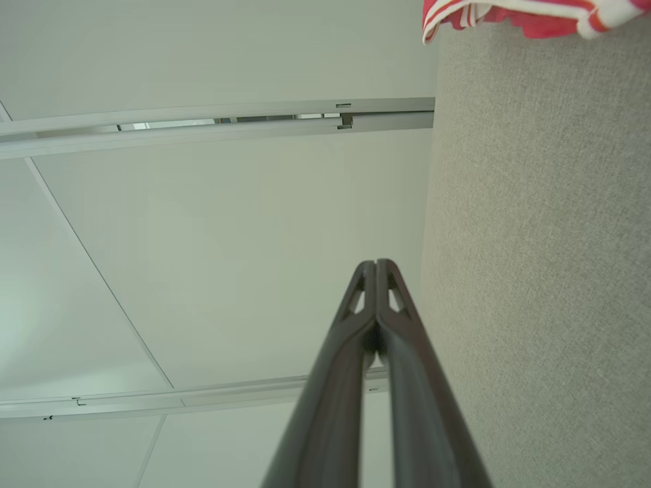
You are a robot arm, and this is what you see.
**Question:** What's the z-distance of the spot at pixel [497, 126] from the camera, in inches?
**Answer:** about 9.9 inches

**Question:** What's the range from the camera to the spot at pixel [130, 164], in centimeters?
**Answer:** about 87.5 centimeters

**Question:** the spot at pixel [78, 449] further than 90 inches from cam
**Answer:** no

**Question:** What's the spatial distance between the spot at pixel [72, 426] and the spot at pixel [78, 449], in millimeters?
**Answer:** about 132 millimeters

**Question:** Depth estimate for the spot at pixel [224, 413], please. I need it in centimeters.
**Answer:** about 123.1 centimeters

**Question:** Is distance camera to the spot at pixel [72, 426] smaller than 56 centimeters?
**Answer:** no

